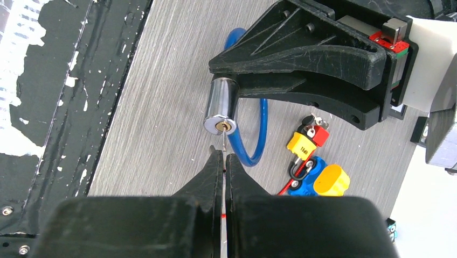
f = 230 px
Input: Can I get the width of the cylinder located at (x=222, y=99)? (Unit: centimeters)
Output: Best guess: 2.2 cm.
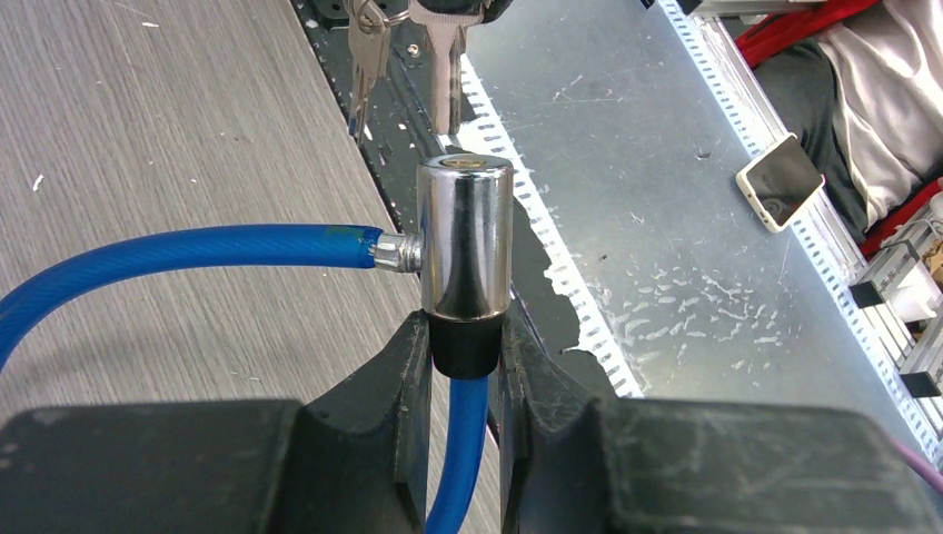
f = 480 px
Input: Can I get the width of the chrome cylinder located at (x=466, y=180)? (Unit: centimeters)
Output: Best guess: 2.2 cm.
